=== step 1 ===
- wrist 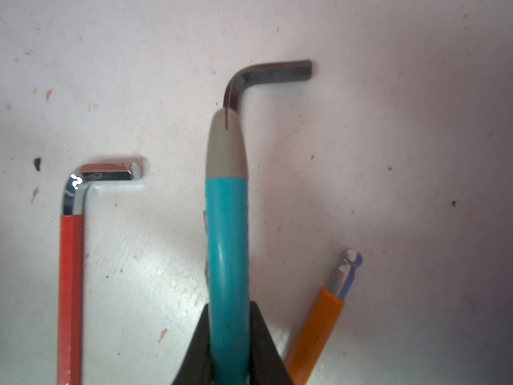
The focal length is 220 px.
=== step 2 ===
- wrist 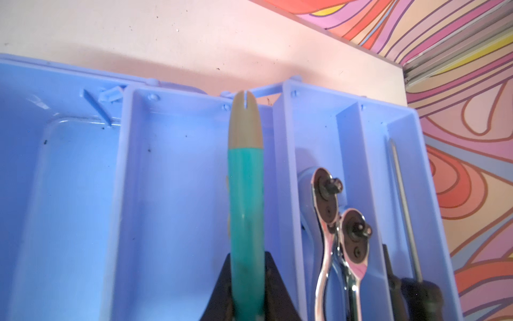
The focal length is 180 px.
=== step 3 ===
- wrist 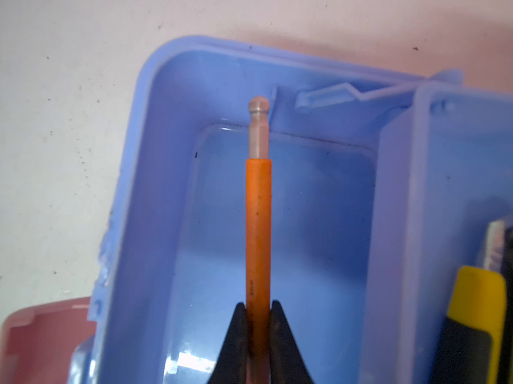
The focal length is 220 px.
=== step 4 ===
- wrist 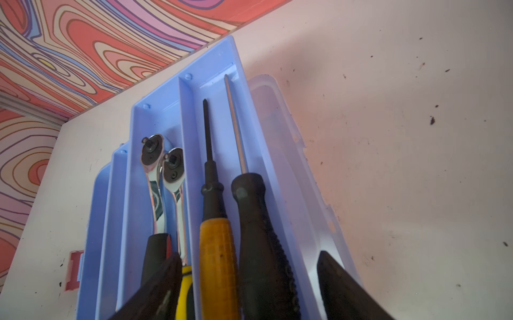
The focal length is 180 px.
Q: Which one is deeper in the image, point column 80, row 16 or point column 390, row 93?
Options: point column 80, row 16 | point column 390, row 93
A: point column 80, row 16
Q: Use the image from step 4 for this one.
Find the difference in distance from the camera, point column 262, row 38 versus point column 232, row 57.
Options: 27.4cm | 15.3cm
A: 15.3cm
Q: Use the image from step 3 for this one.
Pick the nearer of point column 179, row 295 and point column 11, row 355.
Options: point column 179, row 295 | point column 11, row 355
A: point column 11, row 355
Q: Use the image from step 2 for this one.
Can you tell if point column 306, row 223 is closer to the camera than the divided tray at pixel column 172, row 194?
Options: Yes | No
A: Yes
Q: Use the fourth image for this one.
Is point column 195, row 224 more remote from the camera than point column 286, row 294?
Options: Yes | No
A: Yes
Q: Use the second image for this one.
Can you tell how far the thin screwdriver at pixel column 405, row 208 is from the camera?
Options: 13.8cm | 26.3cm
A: 13.8cm
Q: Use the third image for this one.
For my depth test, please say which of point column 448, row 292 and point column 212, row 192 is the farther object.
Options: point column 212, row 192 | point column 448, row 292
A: point column 212, row 192
